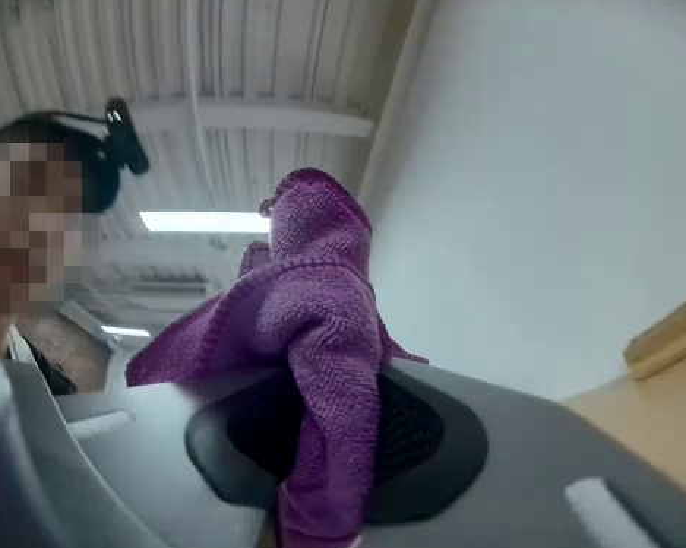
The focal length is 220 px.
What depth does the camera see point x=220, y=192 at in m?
2.04m
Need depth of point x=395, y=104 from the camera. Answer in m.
1.25m
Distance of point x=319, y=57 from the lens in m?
1.18m
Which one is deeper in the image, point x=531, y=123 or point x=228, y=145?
point x=228, y=145
